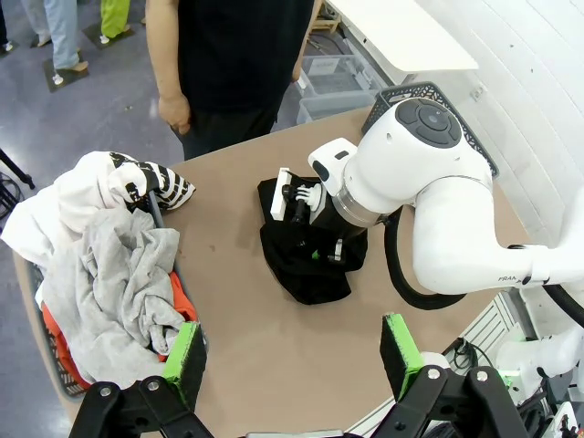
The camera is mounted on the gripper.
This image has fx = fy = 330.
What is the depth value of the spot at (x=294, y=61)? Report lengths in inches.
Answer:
30.7
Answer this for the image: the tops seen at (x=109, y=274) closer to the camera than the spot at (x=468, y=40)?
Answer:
yes
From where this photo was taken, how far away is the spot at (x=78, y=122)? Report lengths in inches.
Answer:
60.7
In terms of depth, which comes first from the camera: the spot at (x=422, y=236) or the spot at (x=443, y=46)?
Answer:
spot at (x=422, y=236)
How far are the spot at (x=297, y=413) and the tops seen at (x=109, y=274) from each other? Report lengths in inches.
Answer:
14.9
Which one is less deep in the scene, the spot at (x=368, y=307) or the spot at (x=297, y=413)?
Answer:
spot at (x=297, y=413)
